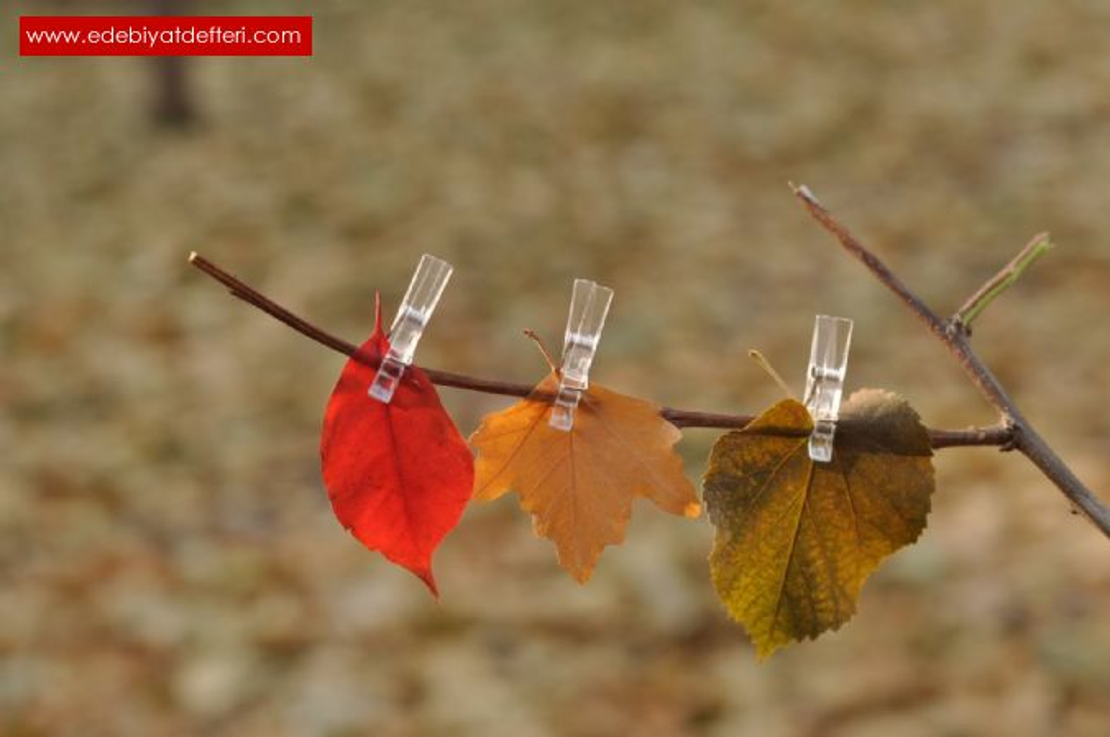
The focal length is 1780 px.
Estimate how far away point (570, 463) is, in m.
0.41
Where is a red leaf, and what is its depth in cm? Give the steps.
Location: (393, 462)
Endpoints: (376, 301), (435, 593)
Size in the image = √((435 - 376)² + (593 - 301)²) = 298 px
Real size ≈ 6.8 cm
Distance from the camera = focal length · real size / size in the image = 1780 · 6.8 / 298 = 40.6 cm
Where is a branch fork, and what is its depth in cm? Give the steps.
Location: (885, 276)
Endpoints: (189, 256), (1109, 512)
Size in the image = √((1109 - 189)² + (512 - 256)²) = 955 px
Real size ≈ 21.4 cm
Distance from the camera = focal length · real size / size in the image = 1780 · 21.4 / 955 = 39.9 cm
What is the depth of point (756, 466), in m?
0.40
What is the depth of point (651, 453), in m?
0.40
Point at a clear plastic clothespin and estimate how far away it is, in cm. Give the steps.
Location: (411, 324)
Endpoints: (378, 399), (437, 258)
Size in the image = √((437 - 378)² + (399 - 258)²) = 153 px
Real size ≈ 3.4 cm
Distance from the camera = focal length · real size / size in the image = 1780 · 3.4 / 153 = 39.6 cm
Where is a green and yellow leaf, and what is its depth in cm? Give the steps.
Location: (813, 514)
Endpoints: (731, 613), (902, 399)
Size in the image = √((902 - 731)² + (613 - 399)²) = 274 px
Real size ≈ 6.3 cm
Distance from the camera = focal length · real size / size in the image = 1780 · 6.3 / 274 = 40.9 cm
